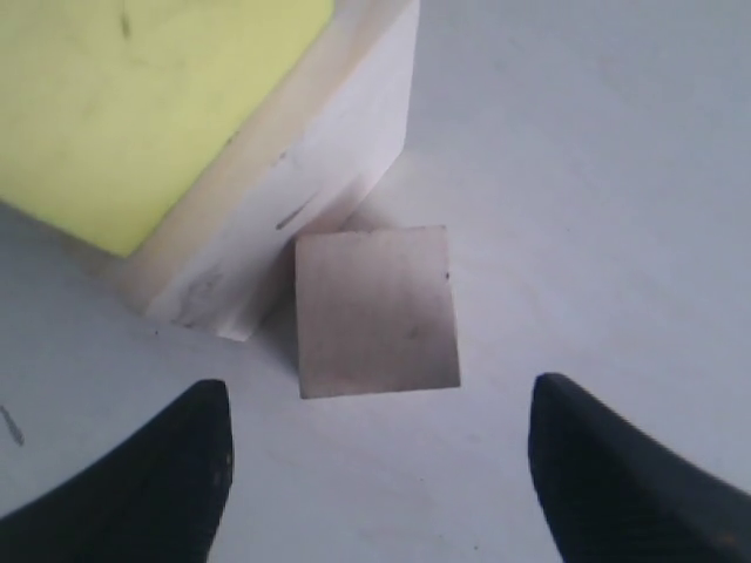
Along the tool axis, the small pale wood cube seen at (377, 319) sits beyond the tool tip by 2.4 cm.
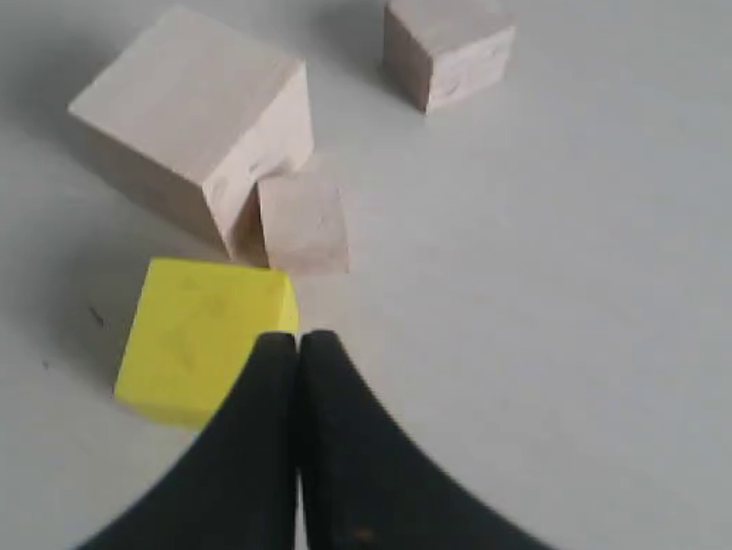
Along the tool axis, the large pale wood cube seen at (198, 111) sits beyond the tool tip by 20.5 cm.
